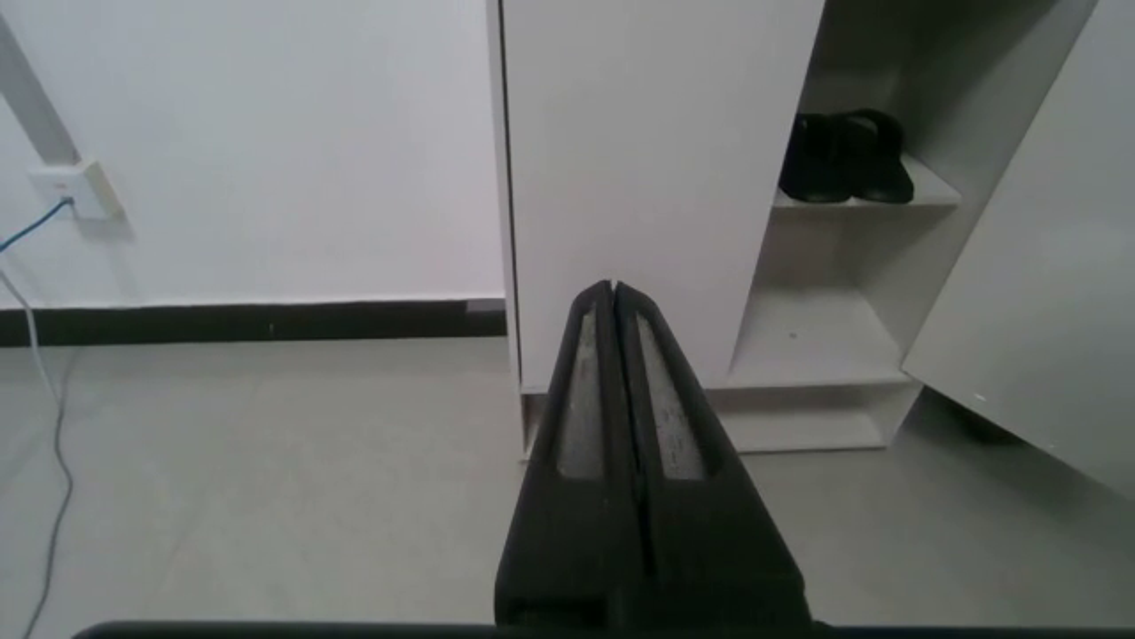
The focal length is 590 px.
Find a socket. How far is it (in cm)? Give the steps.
Location: (77, 180)
Endpoints: (41, 197), (113, 188)
Size in the image = √((113 - 41)² + (197 - 188)²) = 73 px
True size ≈ 9.0 cm
Distance from the camera = focal length × true size / size in the image = 590 × 9.0 / 73 = 72.7 cm
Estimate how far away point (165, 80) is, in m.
0.706
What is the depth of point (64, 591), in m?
0.671
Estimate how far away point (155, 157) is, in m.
0.764
